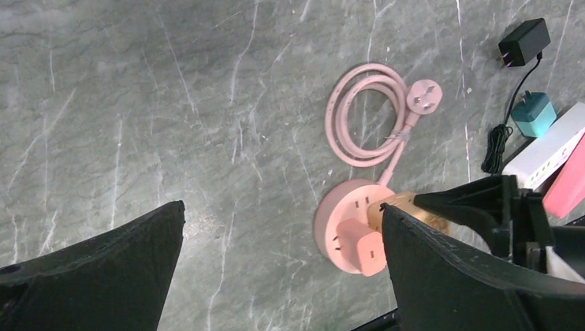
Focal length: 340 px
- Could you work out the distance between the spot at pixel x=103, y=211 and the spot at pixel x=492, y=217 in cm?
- It comes to 31.7 centimeters.
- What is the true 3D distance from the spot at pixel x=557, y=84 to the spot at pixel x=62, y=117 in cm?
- Around 58.8 centimeters, point to point.
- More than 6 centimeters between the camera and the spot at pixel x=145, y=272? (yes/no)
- yes
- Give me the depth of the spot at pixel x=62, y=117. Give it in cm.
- The camera is 27.3 centimeters from the spot at pixel x=62, y=117.
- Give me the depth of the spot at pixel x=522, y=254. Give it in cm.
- That's 23.8 centimeters.
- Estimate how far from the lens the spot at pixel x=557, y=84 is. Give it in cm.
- Its depth is about 46.4 centimeters.
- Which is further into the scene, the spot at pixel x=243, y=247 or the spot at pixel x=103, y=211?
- The spot at pixel x=243, y=247 lies farther out.
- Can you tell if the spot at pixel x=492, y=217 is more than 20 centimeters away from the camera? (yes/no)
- yes
